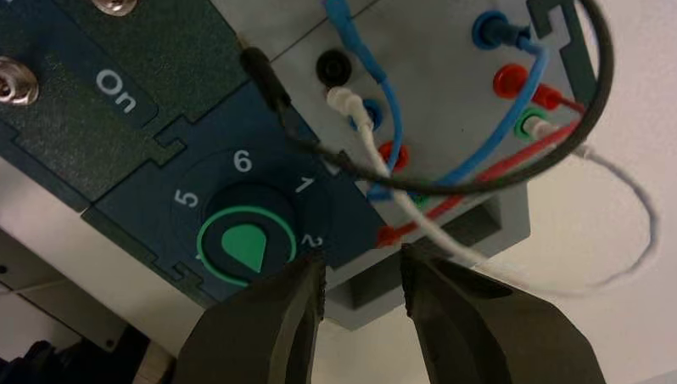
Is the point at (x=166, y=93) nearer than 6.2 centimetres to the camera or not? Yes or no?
no
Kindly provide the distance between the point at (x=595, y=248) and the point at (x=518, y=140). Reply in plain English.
Estimated: 22.6 centimetres.
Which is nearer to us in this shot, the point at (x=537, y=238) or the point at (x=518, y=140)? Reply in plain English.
The nearer one is the point at (x=518, y=140).
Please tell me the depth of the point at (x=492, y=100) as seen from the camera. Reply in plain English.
Somewhere near 15.0 centimetres.
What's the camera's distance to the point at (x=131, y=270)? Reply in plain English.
Looks like 28.6 centimetres.
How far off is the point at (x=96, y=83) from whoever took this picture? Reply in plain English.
Around 13.5 centimetres.
